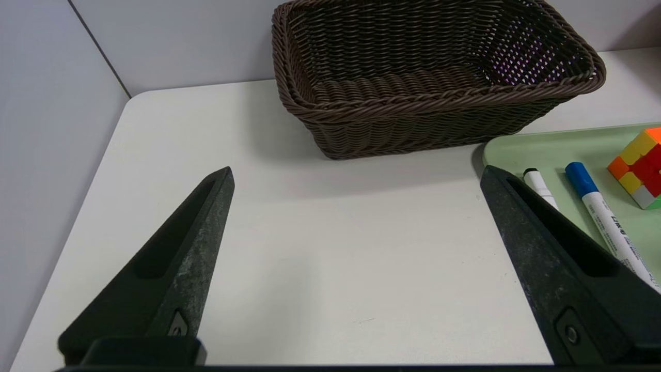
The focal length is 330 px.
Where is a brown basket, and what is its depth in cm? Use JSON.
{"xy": [411, 75], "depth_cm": 44.2}
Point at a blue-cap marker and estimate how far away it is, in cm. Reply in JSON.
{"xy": [579, 177], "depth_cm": 32.4}
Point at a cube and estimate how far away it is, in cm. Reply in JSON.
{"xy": [634, 168], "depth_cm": 31.7}
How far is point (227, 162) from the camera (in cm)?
37.7
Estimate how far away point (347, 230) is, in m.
0.319
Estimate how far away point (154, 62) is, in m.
0.433
